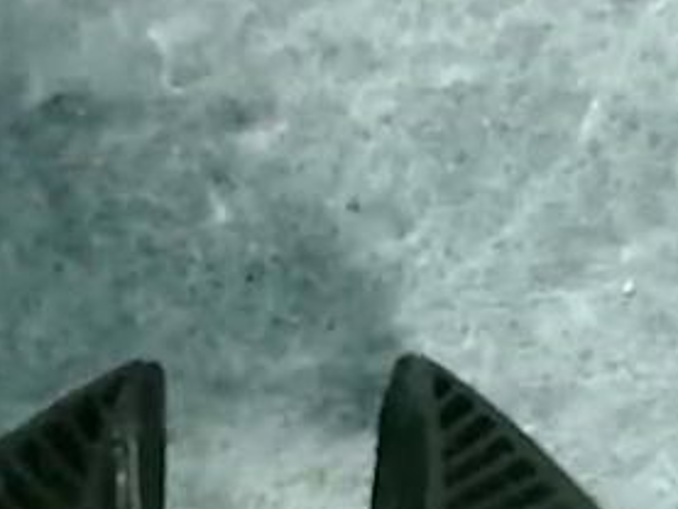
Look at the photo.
The range from the camera to the point at (x=622, y=400) is 14 centimetres.
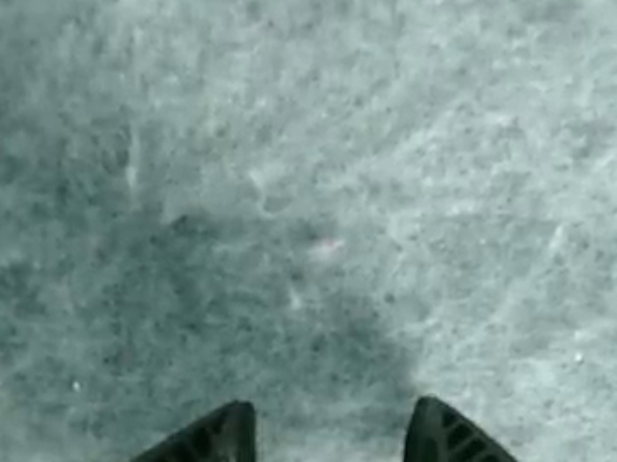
The range from the camera to the point at (x=160, y=389) is 13 centimetres.
